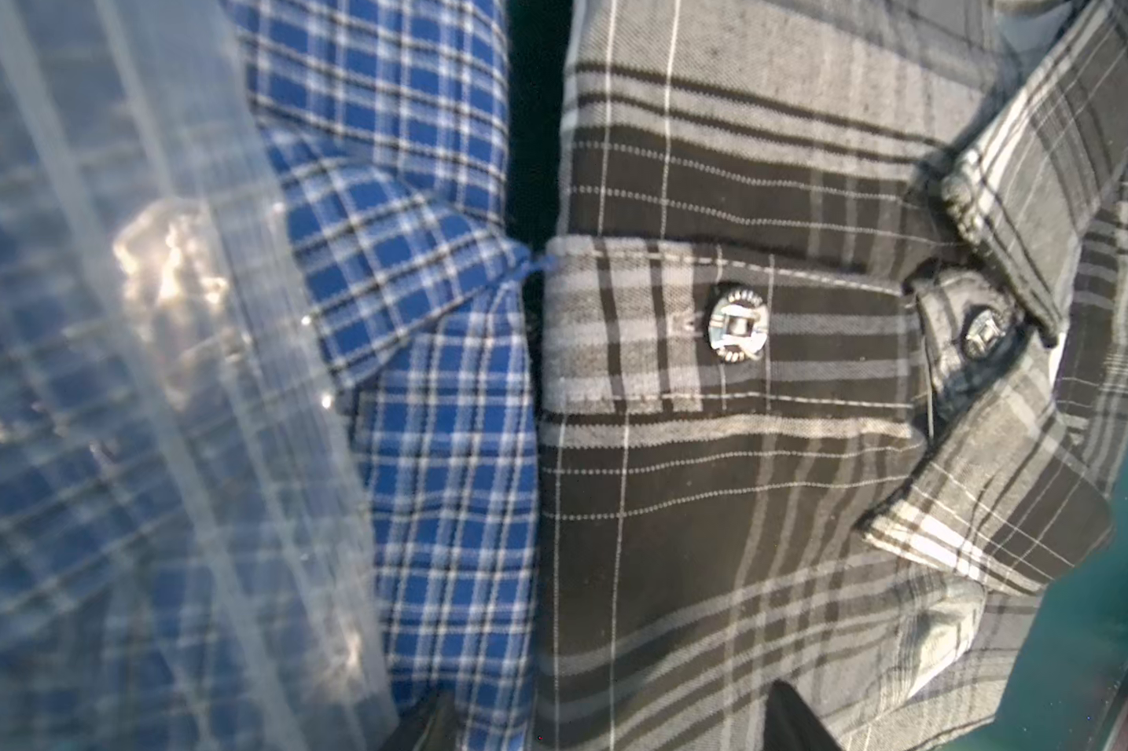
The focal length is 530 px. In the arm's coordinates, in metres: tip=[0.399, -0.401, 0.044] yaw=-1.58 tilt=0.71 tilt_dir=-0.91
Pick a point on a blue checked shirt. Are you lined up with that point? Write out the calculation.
Blue checked shirt: at (419, 92)
Where the gripper would land if lowered straight down: (609, 657)
Offset right in the picture ≈ -0.030 m
Offset up in the picture ≈ 0.090 m
Picture right, in the arm's axes = (cos(yaw), sin(yaw)) = (cos(-1.58), sin(-1.58)) = (-0.009, -1.000)
Picture up, in the arm's axes = (-sin(yaw), cos(yaw)) = (1.000, -0.009)
Move = offset right × picture right + offset up × picture up = -0.030 × (-0.009, -1.000) + 0.090 × (1.000, -0.009) = (0.090, 0.029) m
New position = tip + move = (0.399, -0.401) + (0.090, 0.029) = (0.489, -0.372) m
Length of the move = √(0.090² + 0.029²) = 0.095 m
Lined up (within 0.02 m)? 0.095 ≥ 0.02, so no
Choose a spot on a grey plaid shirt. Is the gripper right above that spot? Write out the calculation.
Grey plaid shirt: at (745, 131)
Where the gripper would land if lowered straight down: (609, 657)
Offset right in the picture ≈ 0.024 m
Offset up in the picture ≈ 0.090 m
Picture right, in the arm's axes = (cos(yaw), sin(yaw)) = (cos(-1.58), sin(-1.58)) = (-0.009, -1.000)
Picture up, in the arm's axes = (-sin(yaw), cos(yaw)) = (1.000, -0.009)
Move = offset right × picture right + offset up × picture up = 0.024 × (-0.009, -1.000) + 0.090 × (1.000, -0.009) = (0.090, -0.025) m
New position = tip + move = (0.399, -0.401) + (0.090, -0.025) = (0.489, -0.426) m
Length of the move = √(0.090² + (-0.025)²) = 0.093 m
Lined up (within 0.02 m)? 0.093 ≥ 0.02, so no
